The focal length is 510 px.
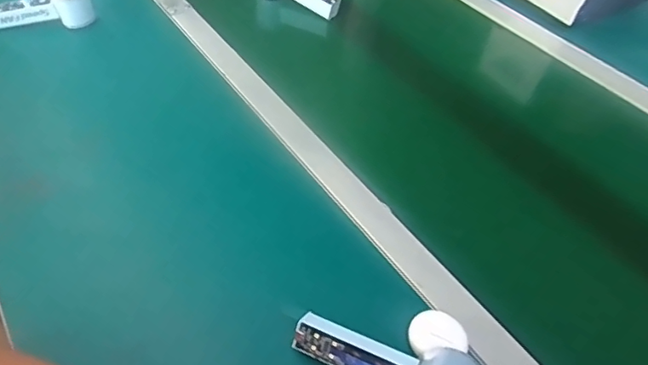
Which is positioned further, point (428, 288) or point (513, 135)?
point (513, 135)

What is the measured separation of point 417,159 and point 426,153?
23 millimetres

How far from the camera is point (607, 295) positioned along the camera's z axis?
911mm

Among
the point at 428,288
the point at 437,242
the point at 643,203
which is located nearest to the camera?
the point at 428,288

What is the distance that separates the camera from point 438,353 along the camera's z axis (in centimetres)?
45.2

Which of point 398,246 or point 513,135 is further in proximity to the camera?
point 513,135

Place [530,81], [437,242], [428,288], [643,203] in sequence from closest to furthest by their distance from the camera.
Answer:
[428,288]
[643,203]
[530,81]
[437,242]

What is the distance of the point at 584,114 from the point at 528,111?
0.299 ft

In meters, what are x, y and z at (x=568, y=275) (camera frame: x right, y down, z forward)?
(0.401, 0.152, 0.956)

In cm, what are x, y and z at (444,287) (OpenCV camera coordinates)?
(11.0, 9.9, 52.6)

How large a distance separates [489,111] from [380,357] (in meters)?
0.71

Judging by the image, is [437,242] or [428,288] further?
[437,242]

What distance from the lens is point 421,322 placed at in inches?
19.13

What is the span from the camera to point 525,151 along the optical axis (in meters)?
1.00

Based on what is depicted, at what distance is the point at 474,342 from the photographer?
0.51 metres

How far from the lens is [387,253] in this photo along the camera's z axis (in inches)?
21.82

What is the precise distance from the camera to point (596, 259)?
3.035 feet

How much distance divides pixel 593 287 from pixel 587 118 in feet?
0.90

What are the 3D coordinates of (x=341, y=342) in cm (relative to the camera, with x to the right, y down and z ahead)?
(1.1, 13.1, 43.9)

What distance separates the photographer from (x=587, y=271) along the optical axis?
93.4cm

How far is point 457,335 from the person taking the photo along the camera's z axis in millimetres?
479

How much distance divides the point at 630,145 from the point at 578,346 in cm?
36.7

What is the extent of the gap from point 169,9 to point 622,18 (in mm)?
753
